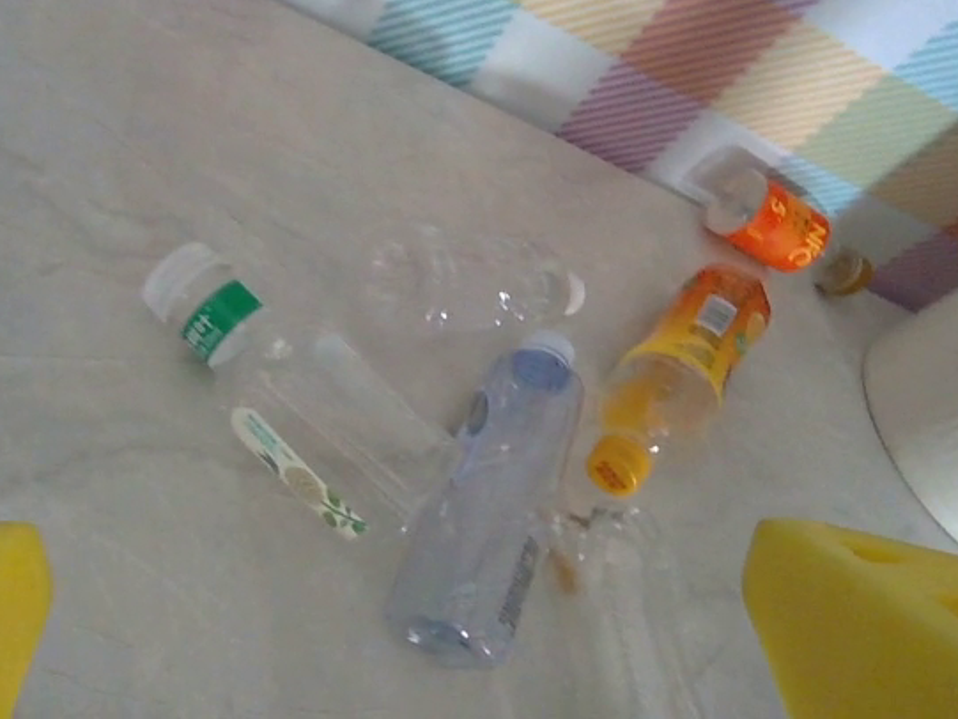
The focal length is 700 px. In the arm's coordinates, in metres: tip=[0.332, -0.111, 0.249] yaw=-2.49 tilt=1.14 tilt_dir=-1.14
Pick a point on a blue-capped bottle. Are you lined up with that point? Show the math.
Blue-capped bottle: at (477, 546)
Spot straight below the gripper: (128, 715)
Error right in the image ~ 0.125 m
Error up in the image ~ 0.065 m
Image right, in the arm's axes = (cos(yaw), sin(yaw)) = (cos(-2.49), sin(-2.49)) = (-0.795, -0.606)
Image up, in the arm's axes = (-sin(yaw), cos(yaw)) = (0.606, -0.795)
Move = error right * image right + error up * image up = 0.125 * (-0.795, -0.606) + 0.065 * (0.606, -0.795) = (-0.060, -0.127) m
New position = tip + move = (0.332, -0.111) + (-0.060, -0.127) = (0.272, -0.238) m
Length of the move = sqrt((-0.060)**2 + (-0.127)**2) = 0.140 m
Lined up (within 0.02 m)? 0.140 >= 0.02, so no
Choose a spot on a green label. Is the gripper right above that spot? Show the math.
Green label: at (232, 303)
Spot straight below the gripper: (128, 715)
Error right in the image ~ 0.005 m
Error up in the image ~ 0.157 m
Image right, in the arm's axes = (cos(yaw), sin(yaw)) = (cos(-2.49), sin(-2.49)) = (-0.795, -0.606)
Image up, in the arm's axes = (-sin(yaw), cos(yaw)) = (0.606, -0.795)
Move = error right * image right + error up * image up = 0.005 * (-0.795, -0.606) + 0.157 * (0.606, -0.795) = (0.091, -0.128) m
New position = tip + move = (0.332, -0.111) + (0.091, -0.128) = (0.423, -0.239) m
Length of the move = sqrt(0.091**2 + (-0.128)**2) = 0.157 m
Lined up (within 0.02 m)? 0.157 >= 0.02, so no
